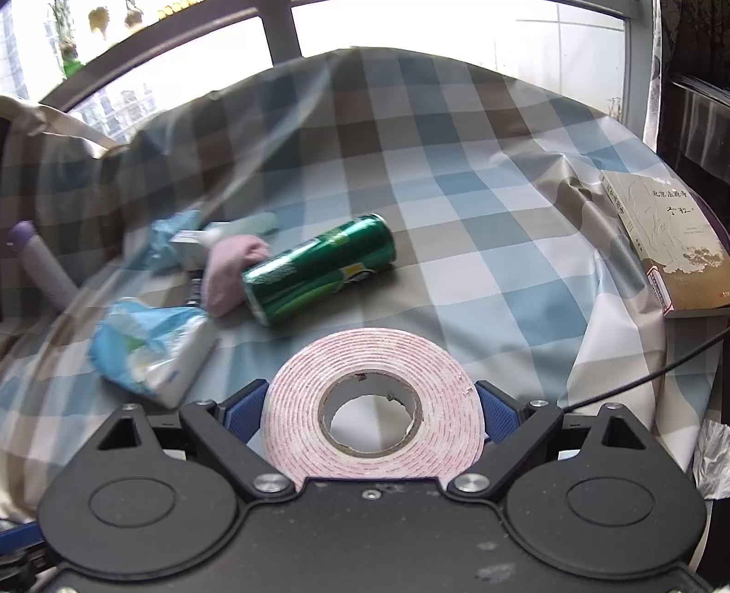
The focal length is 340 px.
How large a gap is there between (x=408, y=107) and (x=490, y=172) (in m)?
0.173

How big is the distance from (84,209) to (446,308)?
2.144 feet

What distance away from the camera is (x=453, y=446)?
4.45 inches

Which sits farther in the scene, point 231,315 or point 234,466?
point 231,315

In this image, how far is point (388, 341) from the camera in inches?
5.96

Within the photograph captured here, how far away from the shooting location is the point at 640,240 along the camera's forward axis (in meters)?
0.264

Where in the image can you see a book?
(667,241)

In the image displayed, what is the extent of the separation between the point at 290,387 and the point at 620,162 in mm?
535

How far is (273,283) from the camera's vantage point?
0.919 feet

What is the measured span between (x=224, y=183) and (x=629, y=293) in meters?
0.552

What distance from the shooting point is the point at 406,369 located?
140mm

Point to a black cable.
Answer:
(662, 371)

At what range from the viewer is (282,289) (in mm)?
283

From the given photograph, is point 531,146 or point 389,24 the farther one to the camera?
point 389,24

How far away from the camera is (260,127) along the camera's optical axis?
1.609ft

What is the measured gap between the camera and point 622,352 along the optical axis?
0.606 ft

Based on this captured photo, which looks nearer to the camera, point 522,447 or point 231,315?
point 522,447

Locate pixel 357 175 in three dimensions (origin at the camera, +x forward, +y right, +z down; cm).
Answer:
(48.0, -1.1, -17.7)

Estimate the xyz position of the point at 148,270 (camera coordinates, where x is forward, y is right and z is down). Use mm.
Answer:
(442, -327, -41)
